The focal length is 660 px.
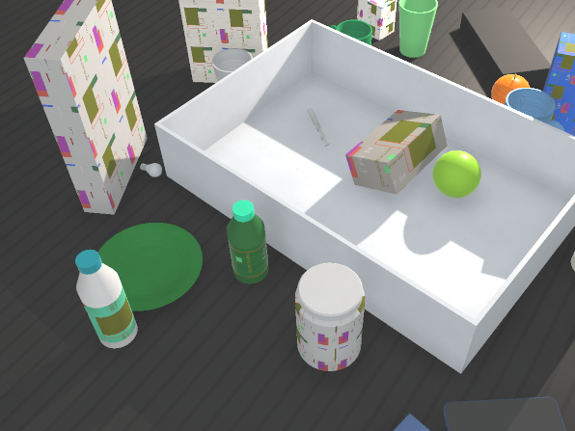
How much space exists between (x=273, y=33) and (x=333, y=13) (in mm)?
156

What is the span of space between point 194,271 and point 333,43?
21.18 inches

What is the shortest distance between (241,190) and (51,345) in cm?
35.5

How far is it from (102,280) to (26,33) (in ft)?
2.913

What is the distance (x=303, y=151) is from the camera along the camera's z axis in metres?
1.198

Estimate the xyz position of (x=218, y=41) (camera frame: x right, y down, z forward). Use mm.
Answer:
(-133, -334, 1272)

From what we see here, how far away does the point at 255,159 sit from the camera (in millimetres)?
1189

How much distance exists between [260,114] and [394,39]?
1.235 feet

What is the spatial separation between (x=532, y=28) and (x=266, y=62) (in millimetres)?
627

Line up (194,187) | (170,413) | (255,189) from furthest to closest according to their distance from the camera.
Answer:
(194,187)
(255,189)
(170,413)

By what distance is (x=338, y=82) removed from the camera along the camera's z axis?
132.2 centimetres

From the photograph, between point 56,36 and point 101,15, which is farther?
point 101,15

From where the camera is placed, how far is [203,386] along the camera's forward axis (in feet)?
2.951

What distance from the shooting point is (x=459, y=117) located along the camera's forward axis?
115.7 centimetres

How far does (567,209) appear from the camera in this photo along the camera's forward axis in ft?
3.042

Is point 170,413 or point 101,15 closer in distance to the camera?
point 170,413

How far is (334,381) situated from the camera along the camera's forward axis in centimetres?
89.7

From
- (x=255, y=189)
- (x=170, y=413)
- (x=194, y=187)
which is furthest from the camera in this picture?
(x=194, y=187)

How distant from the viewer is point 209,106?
1160 mm

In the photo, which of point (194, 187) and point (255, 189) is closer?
point (255, 189)

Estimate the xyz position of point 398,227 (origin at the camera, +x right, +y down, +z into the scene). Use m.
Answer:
(0.181, 0.019, 1.071)

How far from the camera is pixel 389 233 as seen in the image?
1.062 meters

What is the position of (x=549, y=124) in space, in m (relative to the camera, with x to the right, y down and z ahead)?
(0.437, -0.151, 1.096)
